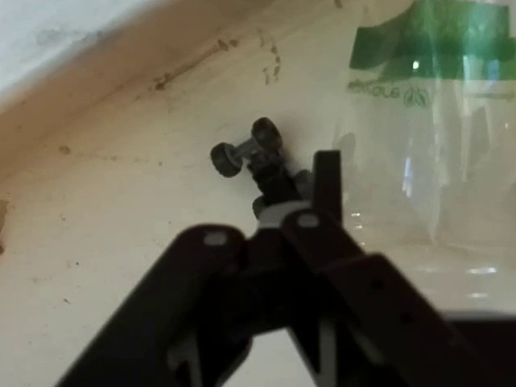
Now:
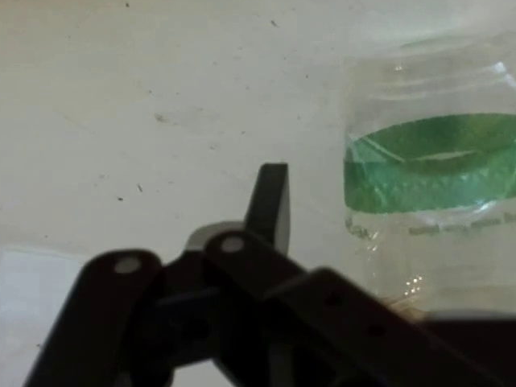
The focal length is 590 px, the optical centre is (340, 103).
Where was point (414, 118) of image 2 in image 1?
hidden
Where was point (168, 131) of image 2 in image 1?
out of view
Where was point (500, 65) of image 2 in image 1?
hidden
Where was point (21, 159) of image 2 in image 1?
out of view
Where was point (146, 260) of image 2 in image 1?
on the gripper
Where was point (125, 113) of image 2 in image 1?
out of view
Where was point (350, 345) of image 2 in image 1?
on the gripper
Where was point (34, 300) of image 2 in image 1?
out of view
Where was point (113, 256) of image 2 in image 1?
on the gripper
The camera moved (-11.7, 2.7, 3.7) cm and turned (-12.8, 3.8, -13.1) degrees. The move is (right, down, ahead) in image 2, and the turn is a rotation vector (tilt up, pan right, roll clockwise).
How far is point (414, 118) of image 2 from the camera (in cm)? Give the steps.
In image 1: hidden, so can't triangulate
Depth ≈ 21.7 cm
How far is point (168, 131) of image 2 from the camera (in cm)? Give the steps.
In image 1: out of view, so can't triangulate
Depth ≈ 23.2 cm
